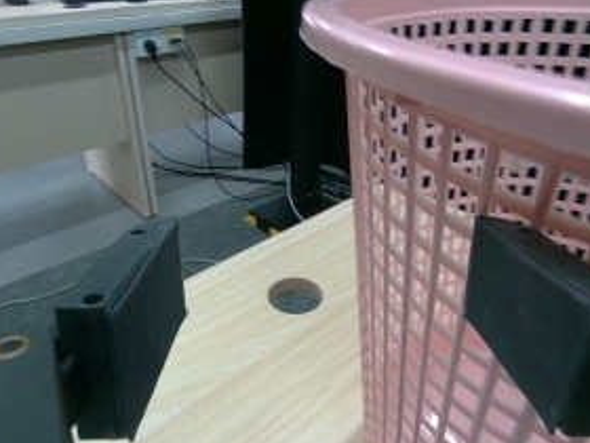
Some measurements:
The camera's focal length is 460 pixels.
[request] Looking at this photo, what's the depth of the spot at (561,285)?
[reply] Depth: 0.2ft.
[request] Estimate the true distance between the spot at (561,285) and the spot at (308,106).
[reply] Around 4.7ft, point to point.
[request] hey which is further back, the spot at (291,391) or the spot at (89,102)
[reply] That's the spot at (89,102).
